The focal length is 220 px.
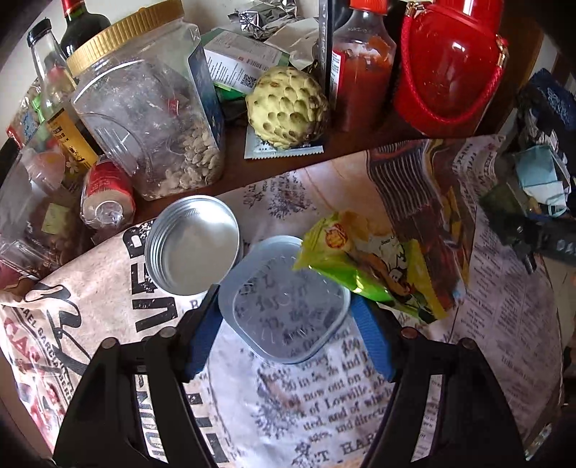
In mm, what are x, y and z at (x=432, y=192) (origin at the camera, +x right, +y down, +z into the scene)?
(124, -34, 159)

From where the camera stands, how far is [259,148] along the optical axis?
181 mm

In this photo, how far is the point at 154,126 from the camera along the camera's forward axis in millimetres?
97

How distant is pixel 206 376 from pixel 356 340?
3.83 inches

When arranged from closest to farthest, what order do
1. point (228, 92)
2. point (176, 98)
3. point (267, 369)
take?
point (176, 98) < point (267, 369) < point (228, 92)

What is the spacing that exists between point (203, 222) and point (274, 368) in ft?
0.349

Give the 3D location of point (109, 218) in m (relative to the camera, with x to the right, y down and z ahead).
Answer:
(-0.138, -0.010, 0.129)

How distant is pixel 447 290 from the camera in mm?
126

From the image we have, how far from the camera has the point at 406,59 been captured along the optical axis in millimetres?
119

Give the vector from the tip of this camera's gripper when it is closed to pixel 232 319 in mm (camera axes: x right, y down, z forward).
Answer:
(-26, 5, -36)

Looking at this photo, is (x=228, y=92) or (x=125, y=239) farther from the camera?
(x=228, y=92)

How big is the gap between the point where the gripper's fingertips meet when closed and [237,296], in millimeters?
39

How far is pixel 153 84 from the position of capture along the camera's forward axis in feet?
0.247

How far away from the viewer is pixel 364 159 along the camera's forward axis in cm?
16.9

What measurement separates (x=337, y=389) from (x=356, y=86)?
0.727ft

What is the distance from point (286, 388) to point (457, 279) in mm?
144

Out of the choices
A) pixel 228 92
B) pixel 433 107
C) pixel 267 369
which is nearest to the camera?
pixel 267 369

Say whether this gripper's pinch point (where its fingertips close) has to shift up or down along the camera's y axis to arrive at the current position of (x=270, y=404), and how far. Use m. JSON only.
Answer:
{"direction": "down", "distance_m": 0.070}

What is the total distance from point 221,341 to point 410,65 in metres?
0.250

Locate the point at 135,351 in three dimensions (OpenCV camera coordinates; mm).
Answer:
(-57, 45, 59)

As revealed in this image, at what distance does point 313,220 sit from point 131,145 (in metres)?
0.129

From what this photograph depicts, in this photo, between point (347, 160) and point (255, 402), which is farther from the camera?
point (347, 160)

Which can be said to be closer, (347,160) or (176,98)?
(176,98)

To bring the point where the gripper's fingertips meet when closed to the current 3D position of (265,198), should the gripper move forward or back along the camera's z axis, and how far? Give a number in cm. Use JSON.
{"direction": "forward", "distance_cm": 2.9}

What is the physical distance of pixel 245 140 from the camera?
183 mm

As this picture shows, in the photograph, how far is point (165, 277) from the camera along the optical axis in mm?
134

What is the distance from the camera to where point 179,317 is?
129mm
